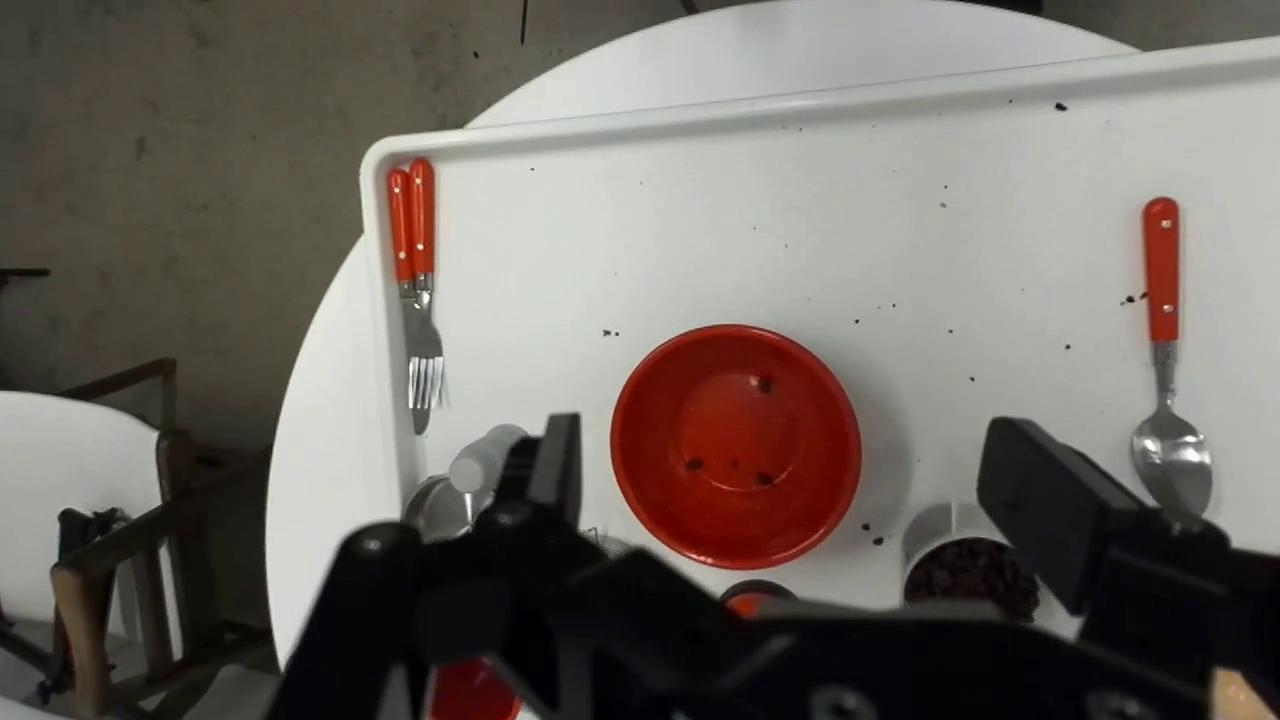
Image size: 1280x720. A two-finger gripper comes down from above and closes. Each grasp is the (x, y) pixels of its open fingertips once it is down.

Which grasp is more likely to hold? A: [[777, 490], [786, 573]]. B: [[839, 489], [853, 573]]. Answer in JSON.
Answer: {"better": "A", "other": "finger_hits_object"}

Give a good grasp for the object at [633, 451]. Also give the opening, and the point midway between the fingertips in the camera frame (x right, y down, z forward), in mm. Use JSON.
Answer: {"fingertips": [[699, 302], [712, 385]], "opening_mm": 59, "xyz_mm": [47, -12, 513]}

